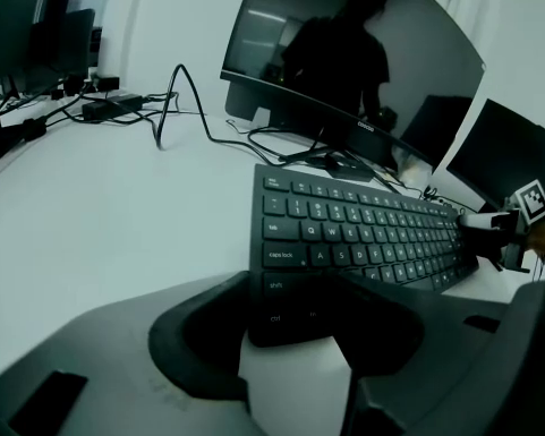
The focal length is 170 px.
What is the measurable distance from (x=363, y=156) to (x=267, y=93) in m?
0.36

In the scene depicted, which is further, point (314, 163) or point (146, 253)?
point (314, 163)

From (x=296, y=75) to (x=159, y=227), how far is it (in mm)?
308

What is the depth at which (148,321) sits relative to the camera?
87mm

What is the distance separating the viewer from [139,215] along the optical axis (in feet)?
0.42

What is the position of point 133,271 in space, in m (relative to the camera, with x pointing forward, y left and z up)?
(0.098, 0.093, -0.038)

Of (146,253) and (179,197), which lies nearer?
(146,253)

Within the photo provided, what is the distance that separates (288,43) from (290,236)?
31.0 cm

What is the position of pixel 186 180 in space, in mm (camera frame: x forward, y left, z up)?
(180, 98, 40)

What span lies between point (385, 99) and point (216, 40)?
1.489ft

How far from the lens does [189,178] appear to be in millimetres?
185

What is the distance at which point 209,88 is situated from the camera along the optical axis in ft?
1.24

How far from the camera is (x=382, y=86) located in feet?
0.79

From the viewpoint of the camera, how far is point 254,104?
0.35 metres

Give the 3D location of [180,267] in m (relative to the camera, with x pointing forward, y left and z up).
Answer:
(0.113, 0.064, -0.036)

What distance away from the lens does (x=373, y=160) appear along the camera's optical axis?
0.47 meters

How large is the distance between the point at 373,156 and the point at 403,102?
0.21m

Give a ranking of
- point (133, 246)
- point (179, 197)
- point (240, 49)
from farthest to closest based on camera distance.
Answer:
point (240, 49) → point (179, 197) → point (133, 246)

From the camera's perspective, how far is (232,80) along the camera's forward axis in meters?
0.24

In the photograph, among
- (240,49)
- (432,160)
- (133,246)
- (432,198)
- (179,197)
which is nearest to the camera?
(133,246)

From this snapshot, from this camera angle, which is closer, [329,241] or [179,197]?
[329,241]

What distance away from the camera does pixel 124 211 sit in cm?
12.5

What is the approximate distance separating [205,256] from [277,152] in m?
0.23
